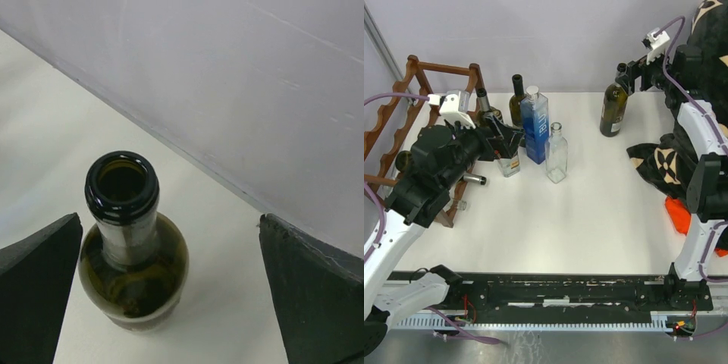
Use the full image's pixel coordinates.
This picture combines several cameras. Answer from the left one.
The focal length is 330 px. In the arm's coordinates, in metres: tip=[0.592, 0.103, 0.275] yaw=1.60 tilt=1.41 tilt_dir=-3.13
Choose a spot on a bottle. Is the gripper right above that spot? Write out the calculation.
Bottle: at (134, 251)
Going straight down, the gripper lands at: (163, 251)
Offset right in the picture ~ -0.015 m
Offset up in the picture ~ -0.010 m
Picture right, in the arm's axes = (cos(yaw), sin(yaw)) = (cos(1.60), sin(1.60)) = (-0.029, 1.000)
Picture up, in the arm's axes = (-sin(yaw), cos(yaw)) = (-1.000, -0.029)
Move = offset right * picture right + offset up * picture up = -0.015 * (-0.029, 1.000) + (-0.010) * (-1.000, -0.029) = (0.010, -0.015) m
Goal = tip + move = (0.592, 0.103) + (0.010, -0.015) = (0.602, 0.088) m
Distance to move = sqrt(0.010**2 + (-0.015)**2) = 0.018 m
Lined up (within 0.02 m)? 0.018 < 0.02, so yes
